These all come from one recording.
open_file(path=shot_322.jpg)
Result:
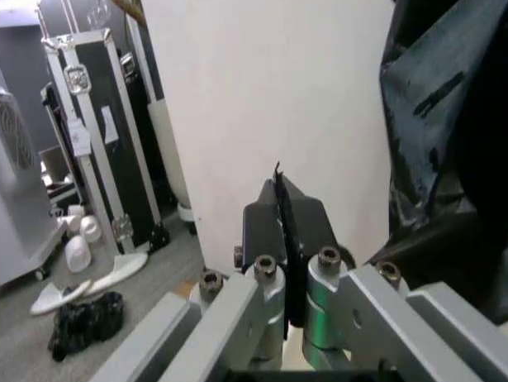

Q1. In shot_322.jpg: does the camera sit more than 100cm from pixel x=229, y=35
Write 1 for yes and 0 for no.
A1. 0

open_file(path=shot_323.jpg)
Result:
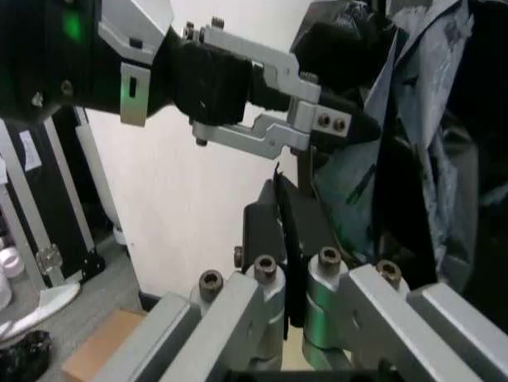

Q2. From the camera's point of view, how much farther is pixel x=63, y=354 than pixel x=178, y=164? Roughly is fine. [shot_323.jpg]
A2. about 20cm

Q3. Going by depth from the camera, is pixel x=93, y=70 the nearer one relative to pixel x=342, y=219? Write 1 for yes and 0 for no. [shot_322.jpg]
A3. 0

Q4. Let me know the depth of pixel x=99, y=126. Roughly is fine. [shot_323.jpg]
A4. about 76cm

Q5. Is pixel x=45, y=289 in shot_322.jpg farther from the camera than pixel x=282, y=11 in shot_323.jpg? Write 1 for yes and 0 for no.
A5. 1

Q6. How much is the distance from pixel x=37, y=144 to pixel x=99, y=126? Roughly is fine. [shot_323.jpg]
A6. about 46cm

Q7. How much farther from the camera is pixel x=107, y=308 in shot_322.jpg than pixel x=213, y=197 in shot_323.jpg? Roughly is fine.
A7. 25cm

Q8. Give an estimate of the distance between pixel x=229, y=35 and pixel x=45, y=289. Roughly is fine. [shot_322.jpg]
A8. about 113cm

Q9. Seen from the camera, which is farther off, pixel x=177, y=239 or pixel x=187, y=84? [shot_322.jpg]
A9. pixel x=177, y=239

